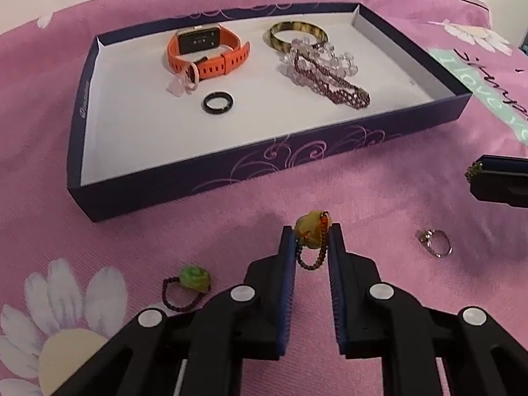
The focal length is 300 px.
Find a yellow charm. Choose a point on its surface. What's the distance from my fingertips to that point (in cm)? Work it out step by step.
Where the fingertips would meet: at (308, 236), depth ≈ 13.1 cm
Yellow charm: at (310, 231), depth ≈ 12.4 cm
Ahead = object depth - fingertip depth = 12.4 - 13.1 = -0.7 cm
Right of the fingertips ≈ 0.1 cm
Down from the fingertips ≈ -0.4 cm
Straight-line distance = sqrt(ahead^2 + right^2 + down^2) = sqrt((-0.7)^2 + 0.1^2 + (-0.4)^2) = 0.8 cm
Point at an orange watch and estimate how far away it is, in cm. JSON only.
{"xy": [211, 35], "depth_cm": 25.4}
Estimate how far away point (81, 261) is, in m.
0.122
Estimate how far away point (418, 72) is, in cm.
28.0
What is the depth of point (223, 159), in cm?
15.2
